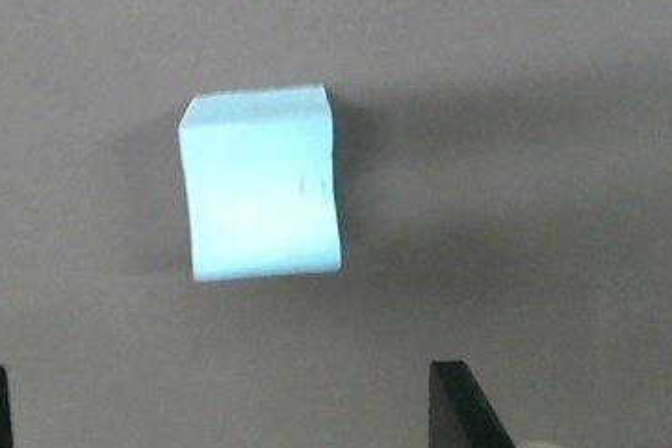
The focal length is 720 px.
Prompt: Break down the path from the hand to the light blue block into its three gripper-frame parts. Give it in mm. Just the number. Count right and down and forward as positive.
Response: [+6, -50, +103]

